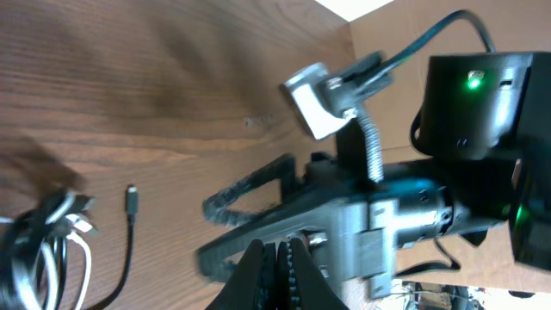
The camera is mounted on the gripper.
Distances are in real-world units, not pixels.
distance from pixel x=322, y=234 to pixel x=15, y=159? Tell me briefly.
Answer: The Euclidean distance from pixel x=322, y=234 to pixel x=15, y=159 measures 25.4 centimetres.
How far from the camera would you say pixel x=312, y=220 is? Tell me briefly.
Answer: The z-distance from the camera to pixel x=312, y=220 is 13.4 centimetres.
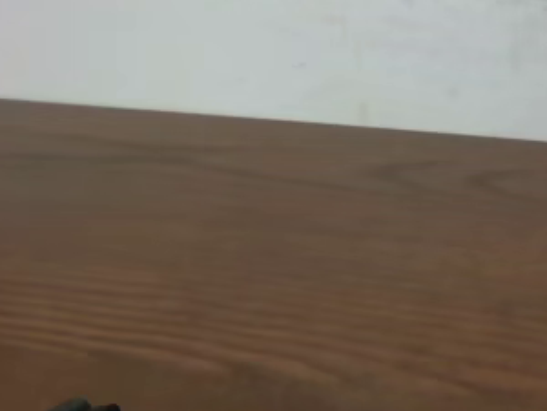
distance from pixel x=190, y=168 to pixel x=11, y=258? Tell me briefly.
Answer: The Euclidean distance from pixel x=190, y=168 to pixel x=11, y=258 measures 16.2 centimetres.
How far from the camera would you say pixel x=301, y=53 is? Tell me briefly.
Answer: The z-distance from the camera to pixel x=301, y=53 is 58.9 centimetres.
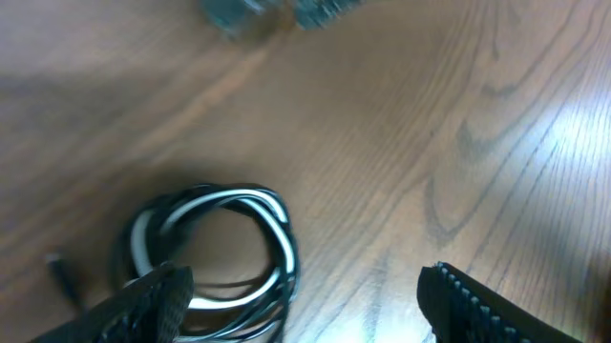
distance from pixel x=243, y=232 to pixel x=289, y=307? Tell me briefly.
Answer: The Euclidean distance from pixel x=243, y=232 to pixel x=289, y=307 measures 6.3 centimetres.
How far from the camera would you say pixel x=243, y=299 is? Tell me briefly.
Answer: The z-distance from the camera to pixel x=243, y=299 is 21.6 centimetres.
